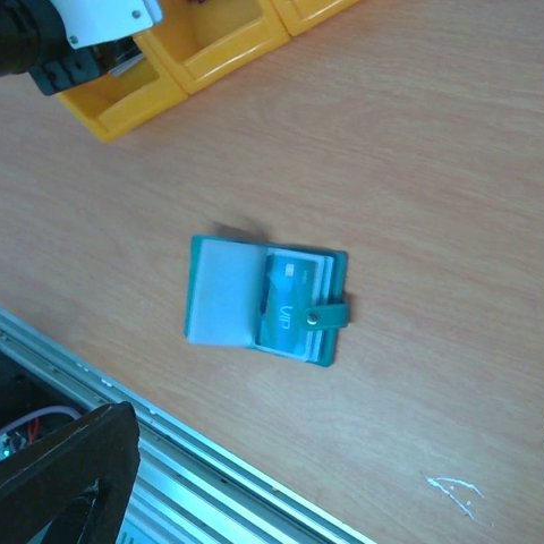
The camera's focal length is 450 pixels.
How much does the card holder measure along its longest side (centimetres)?
14.4 centimeters.
Planning a pinch grasp on the card holder: how wide is it (centimetres)?
9.9 centimeters.
Work out how far the small white scuff seen at (x=434, y=482) is from the camera's viewpoint. Use centimetres.
36.7 centimeters.
How far from the camera would you say the card holder is (centimetres)?
41.8 centimeters.
Estimate the real-world distance between the card holder seen at (x=265, y=297) and the small white scuff seen at (x=434, y=482). Use centimetres.
21.7 centimeters.
